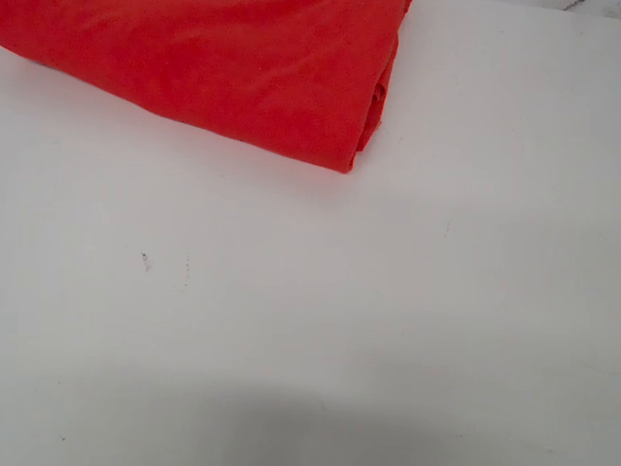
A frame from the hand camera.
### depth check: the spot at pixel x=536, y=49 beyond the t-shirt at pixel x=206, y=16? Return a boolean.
true

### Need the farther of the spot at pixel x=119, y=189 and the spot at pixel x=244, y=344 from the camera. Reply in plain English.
The spot at pixel x=119, y=189 is the farther one.

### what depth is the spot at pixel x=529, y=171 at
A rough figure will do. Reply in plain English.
That's 28 cm.

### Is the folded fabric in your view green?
No, it's red.

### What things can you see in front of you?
I can see a folded piece of cloth lying on a flat surface with a few small marks.

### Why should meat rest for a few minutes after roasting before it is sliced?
Resting helps the meat hold on to its juices when it is cut.

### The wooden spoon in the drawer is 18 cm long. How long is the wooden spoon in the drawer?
18 cm.

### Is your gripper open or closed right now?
I can't tell, because my gripper isn't visible in this photo.

